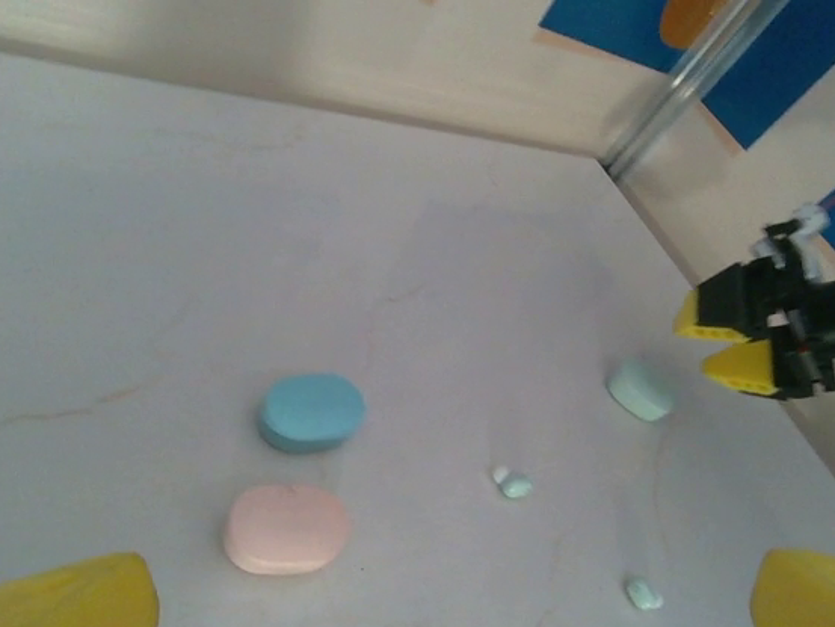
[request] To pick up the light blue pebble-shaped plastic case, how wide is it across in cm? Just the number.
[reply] 6
